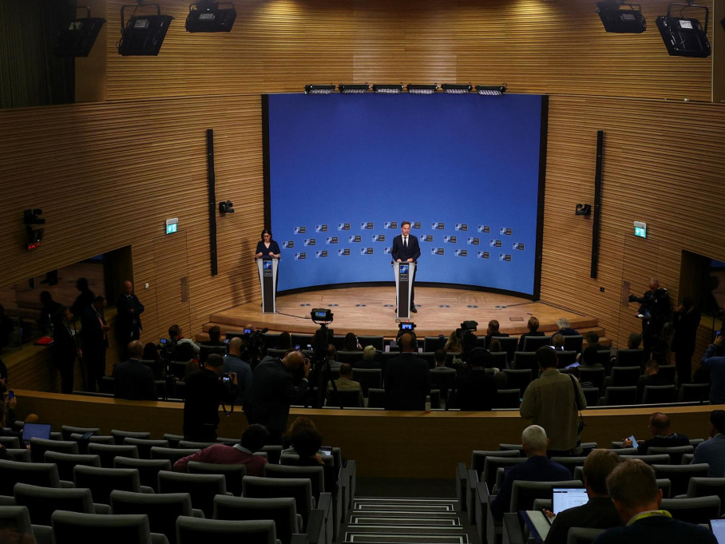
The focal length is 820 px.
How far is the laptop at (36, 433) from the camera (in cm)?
694.5
